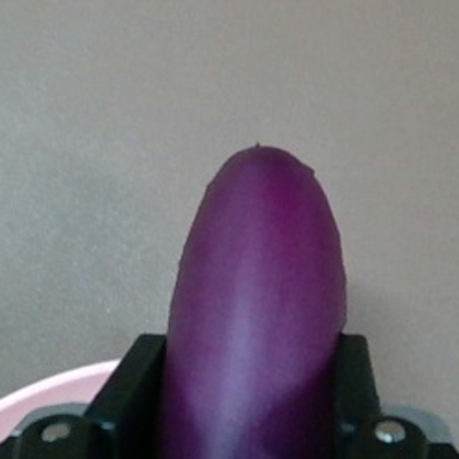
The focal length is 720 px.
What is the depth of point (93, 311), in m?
0.238
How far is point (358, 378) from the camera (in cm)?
13.9
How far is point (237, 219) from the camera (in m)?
0.147
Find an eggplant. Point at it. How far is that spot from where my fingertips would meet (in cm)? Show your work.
Where the fingertips would meet: at (247, 405), depth ≈ 16.4 cm
Eggplant: at (256, 311), depth ≈ 13.6 cm
Ahead = object depth - fingertip depth = 13.6 - 16.4 = -2.8 cm
Right of the fingertips ≈ 0.3 cm
Down from the fingertips ≈ -2.9 cm
Distance = √(ahead² + right² + down²) = √((-2.8)² + 0.3² + (-2.9)²) = 4.0 cm
